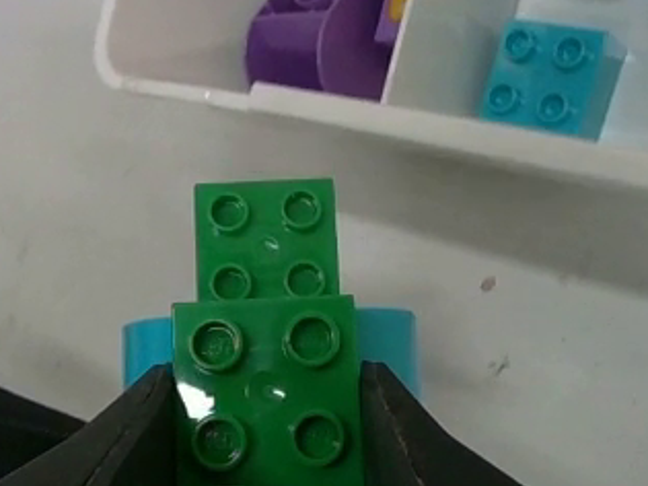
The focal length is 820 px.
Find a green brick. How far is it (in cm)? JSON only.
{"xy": [268, 244], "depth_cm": 16.6}
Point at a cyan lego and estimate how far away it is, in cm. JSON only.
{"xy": [552, 83], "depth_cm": 23.0}
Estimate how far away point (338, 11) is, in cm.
24.5
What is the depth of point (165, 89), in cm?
22.6
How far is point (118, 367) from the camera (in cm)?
36.3
